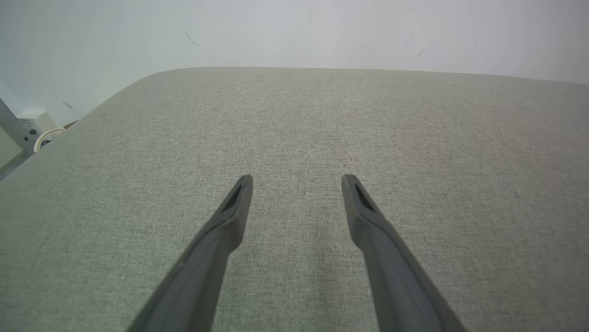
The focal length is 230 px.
nearer item, the point at (220, 123) vs the point at (172, 230)	the point at (172, 230)
depth at the point at (337, 167)	19.1 centimetres
greater camera distance (the point at (128, 305), the point at (300, 84))	the point at (300, 84)
distance from camera to the point at (149, 69)	56.4 centimetres
